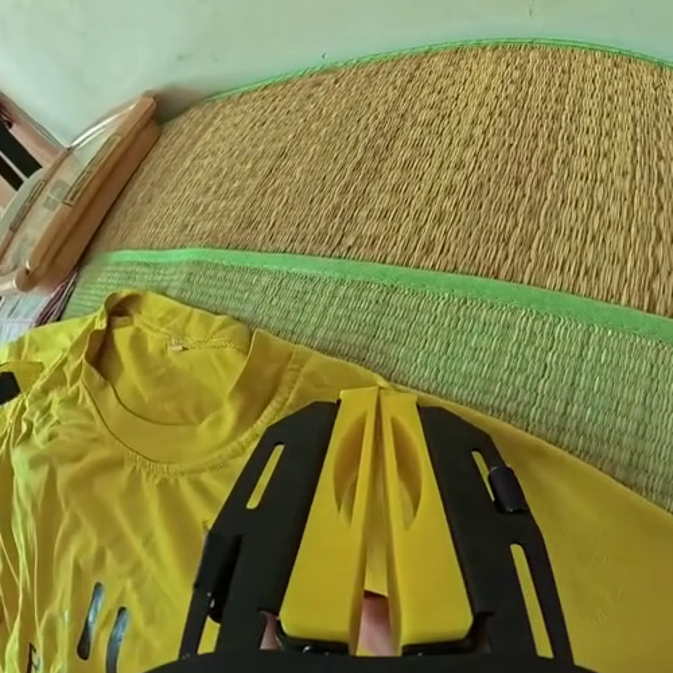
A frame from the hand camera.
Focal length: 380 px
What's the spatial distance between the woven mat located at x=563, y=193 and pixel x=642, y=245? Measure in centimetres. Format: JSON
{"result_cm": 5.9}
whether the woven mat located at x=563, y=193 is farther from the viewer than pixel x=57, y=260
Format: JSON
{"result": false}
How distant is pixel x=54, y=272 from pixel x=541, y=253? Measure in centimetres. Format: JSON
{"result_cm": 55.7}
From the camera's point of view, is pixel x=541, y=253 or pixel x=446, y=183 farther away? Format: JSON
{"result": "pixel x=446, y=183"}
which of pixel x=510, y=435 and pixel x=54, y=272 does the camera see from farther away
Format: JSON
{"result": "pixel x=54, y=272"}
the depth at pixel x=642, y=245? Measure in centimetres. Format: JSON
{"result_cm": 16.7}
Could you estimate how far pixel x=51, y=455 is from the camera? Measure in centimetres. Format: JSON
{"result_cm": 32.0}
